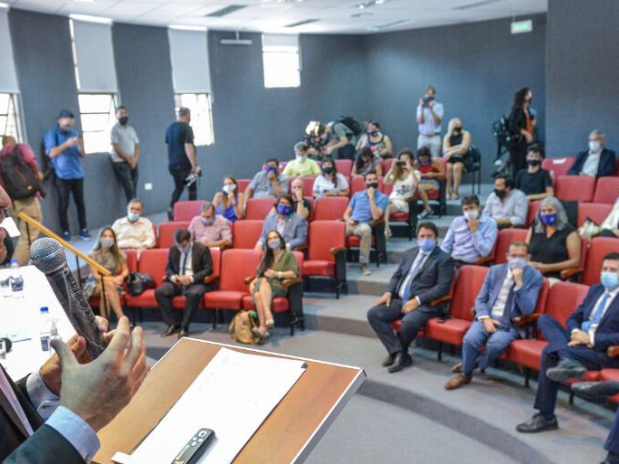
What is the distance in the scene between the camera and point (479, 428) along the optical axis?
453cm

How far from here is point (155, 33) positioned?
12.4 meters

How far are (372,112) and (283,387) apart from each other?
15.2 m

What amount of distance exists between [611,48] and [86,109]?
756cm

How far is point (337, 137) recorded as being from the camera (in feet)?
41.8

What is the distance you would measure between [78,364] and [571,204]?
678 cm

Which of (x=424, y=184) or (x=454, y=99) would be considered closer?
(x=424, y=184)

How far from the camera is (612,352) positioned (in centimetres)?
424

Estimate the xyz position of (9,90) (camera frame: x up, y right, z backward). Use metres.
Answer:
(1.80, -3.87, -9.59)

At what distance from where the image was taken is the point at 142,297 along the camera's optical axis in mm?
7139

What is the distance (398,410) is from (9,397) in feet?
14.1

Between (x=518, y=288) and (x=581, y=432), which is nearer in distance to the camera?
(x=581, y=432)

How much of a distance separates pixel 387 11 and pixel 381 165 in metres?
3.30

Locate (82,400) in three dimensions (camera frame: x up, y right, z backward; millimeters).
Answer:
(-241, -323, -1020)

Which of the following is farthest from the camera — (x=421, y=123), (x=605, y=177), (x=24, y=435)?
(x=421, y=123)

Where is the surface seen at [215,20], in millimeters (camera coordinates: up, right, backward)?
(3431, -1517, -12119)

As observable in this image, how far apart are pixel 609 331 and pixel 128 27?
9.64m

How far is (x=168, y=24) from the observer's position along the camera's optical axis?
40.7 ft

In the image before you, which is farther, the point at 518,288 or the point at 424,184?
the point at 424,184

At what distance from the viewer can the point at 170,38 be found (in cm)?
1269

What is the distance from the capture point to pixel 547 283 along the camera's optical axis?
5.10 meters

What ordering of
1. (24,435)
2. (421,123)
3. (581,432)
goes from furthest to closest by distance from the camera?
(421,123)
(581,432)
(24,435)

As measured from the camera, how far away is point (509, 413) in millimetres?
4562
